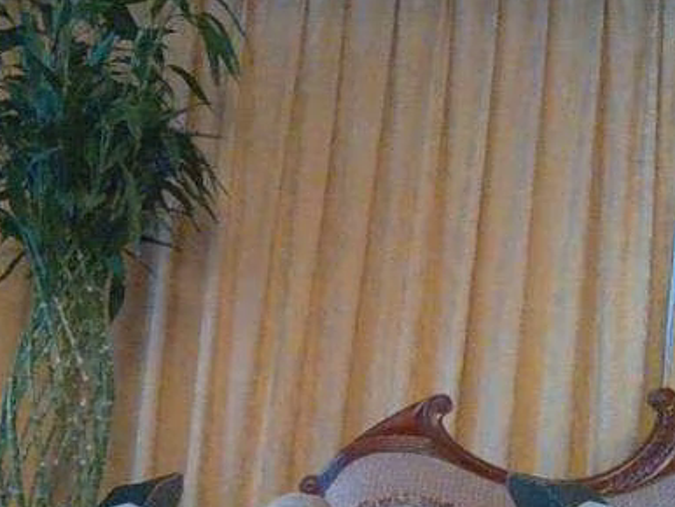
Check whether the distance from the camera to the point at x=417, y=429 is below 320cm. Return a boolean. True
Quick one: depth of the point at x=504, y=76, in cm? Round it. The camera is 244cm from the point at x=504, y=76.
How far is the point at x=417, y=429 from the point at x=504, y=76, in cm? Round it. It's about 129cm.
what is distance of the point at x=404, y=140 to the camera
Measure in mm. The depth is 2455mm.
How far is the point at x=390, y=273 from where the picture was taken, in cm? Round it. I'd say 239cm.
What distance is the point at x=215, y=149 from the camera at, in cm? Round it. Estimated at 254cm.
